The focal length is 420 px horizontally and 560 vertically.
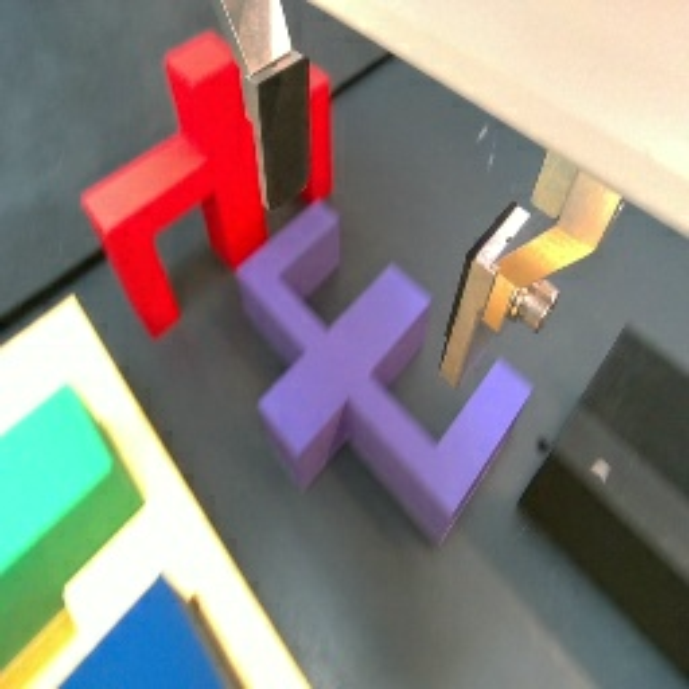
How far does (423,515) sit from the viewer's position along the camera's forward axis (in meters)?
0.200

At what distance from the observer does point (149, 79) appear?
0.300m

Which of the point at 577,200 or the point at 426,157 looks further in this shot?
the point at 426,157

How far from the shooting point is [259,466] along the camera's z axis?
224 millimetres

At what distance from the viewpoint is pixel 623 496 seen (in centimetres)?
20.7

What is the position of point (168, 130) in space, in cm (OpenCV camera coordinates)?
(-12.5, -12.1, 31.1)

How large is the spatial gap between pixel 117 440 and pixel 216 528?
0.062 metres

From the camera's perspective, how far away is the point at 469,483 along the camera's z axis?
188 mm

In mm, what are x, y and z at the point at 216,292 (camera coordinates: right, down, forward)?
(-80, -28, 280)

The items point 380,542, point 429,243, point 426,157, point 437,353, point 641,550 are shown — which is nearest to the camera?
point 641,550

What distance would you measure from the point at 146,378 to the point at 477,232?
234 millimetres

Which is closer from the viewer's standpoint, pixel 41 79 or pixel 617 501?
pixel 617 501

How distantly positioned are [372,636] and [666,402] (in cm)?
16.8

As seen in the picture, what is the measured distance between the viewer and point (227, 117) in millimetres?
230

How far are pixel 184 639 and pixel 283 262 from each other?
16.7cm

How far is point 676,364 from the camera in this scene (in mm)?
205

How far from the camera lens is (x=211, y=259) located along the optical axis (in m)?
0.295

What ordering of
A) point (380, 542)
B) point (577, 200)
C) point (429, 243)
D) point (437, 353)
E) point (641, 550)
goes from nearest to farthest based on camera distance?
point (577, 200), point (641, 550), point (380, 542), point (437, 353), point (429, 243)

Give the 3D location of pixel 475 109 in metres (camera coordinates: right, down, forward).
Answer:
(0.124, -0.160, 0.375)

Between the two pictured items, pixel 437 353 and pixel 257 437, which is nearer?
pixel 257 437

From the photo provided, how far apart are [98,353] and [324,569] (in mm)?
129

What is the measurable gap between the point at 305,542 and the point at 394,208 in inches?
7.64

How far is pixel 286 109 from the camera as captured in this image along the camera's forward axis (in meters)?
0.140
